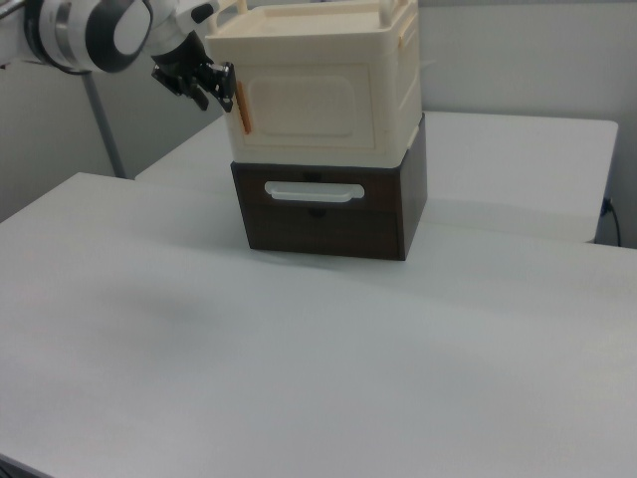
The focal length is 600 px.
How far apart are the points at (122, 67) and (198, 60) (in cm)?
16.0
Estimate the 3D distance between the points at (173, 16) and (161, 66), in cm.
9.3
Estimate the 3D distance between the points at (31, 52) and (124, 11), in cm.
14.1
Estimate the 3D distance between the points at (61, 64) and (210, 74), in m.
0.229
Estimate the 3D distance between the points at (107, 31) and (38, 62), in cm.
13.1
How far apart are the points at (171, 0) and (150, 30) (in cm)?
4.9
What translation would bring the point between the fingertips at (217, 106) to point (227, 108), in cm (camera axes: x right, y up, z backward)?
2.0, -0.8, 2.3
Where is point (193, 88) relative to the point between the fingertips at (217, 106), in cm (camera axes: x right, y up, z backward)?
-3.4, 2.3, 3.1
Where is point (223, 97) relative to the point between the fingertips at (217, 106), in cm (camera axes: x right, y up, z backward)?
1.8, 0.3, 5.3
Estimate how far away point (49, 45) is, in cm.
73.8
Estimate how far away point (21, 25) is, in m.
0.740
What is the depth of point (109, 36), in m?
0.716
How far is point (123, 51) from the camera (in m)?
0.738
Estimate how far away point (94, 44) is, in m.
0.714
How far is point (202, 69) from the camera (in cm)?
91.7
